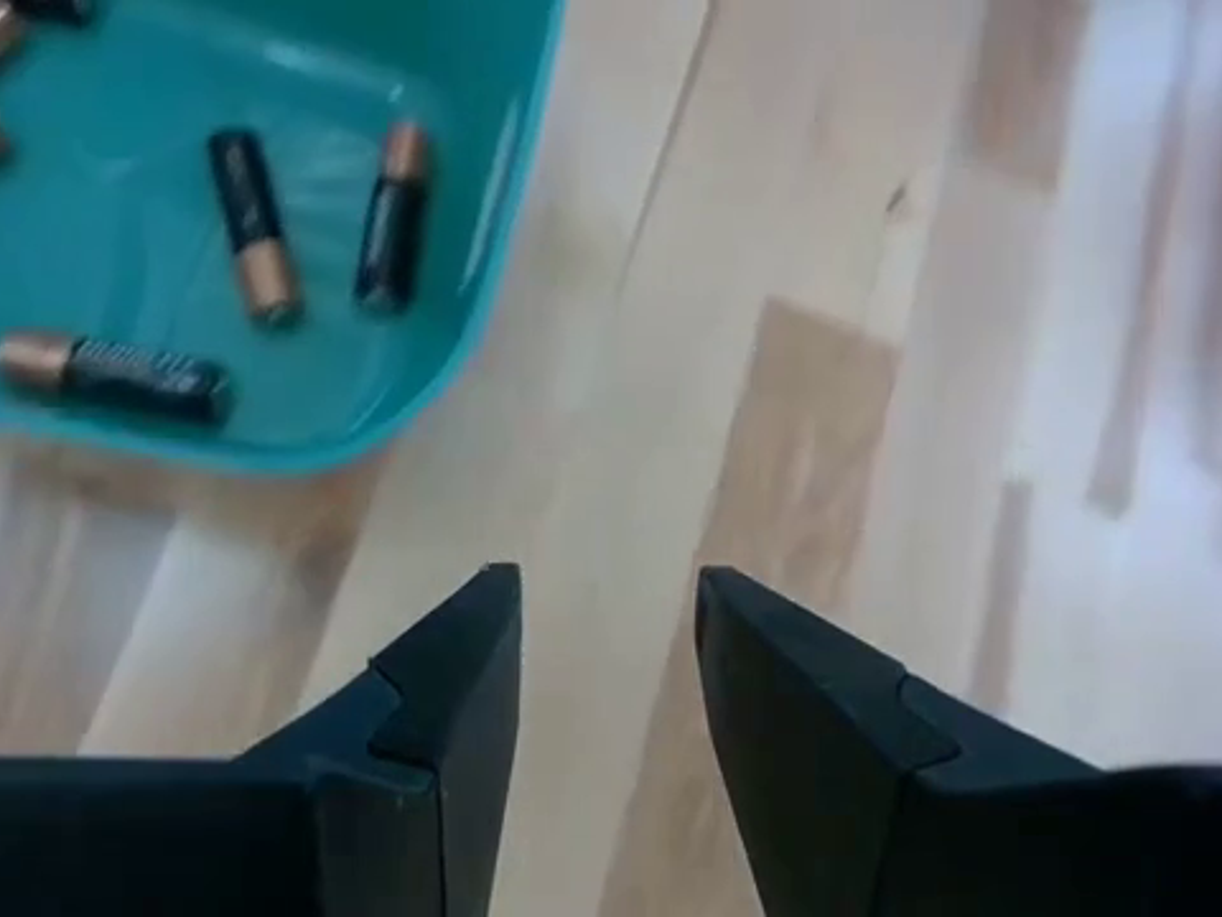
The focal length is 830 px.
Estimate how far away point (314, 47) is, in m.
0.223
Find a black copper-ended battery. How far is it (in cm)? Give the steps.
Position in the image: (266, 276)
Endpoints: (228, 131), (279, 323)
Size in the image = √((279 − 228)² + (323 − 131)²) = 199 px
Actual size ≈ 5.0 cm
Depth = focal length × actual size ÷ size in the image = 830 × 5.0 ÷ 199 = 20.9 cm
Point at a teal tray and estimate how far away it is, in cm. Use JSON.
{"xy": [75, 245], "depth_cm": 20.4}
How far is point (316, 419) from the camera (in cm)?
20.8
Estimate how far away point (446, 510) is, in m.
0.216
